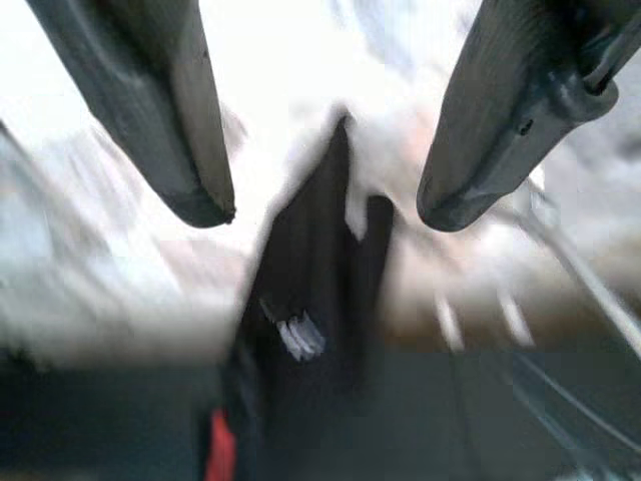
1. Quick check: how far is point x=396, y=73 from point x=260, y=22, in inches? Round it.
11 inches
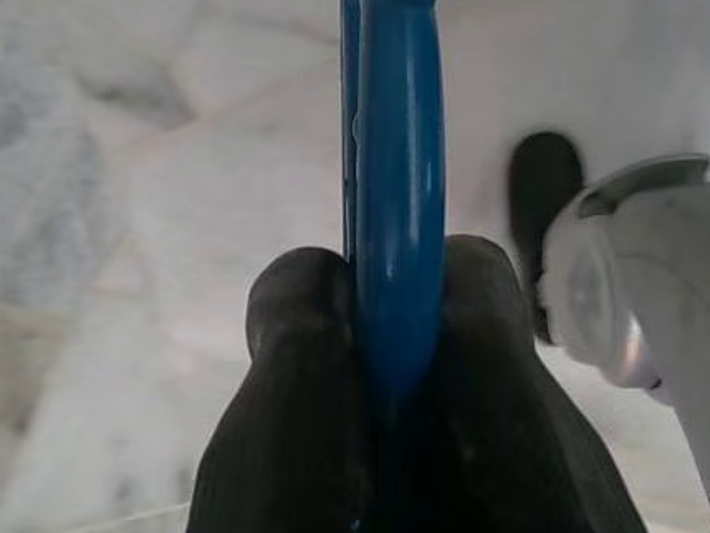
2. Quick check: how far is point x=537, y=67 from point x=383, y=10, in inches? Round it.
23 inches
